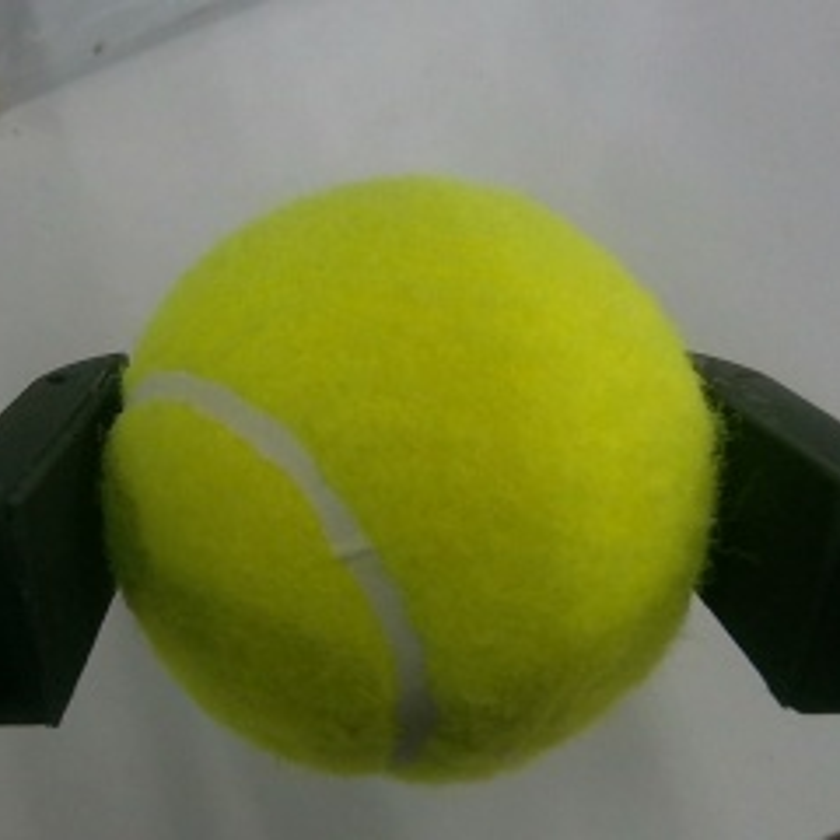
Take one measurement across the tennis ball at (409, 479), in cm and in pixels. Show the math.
Real span ≈ 6.6 cm
Endpoints: (106, 479), (712, 479)
Apparent span = 712 - 106 = 606 px
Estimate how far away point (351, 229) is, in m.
0.080
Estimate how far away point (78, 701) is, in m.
0.155
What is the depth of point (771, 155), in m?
0.150
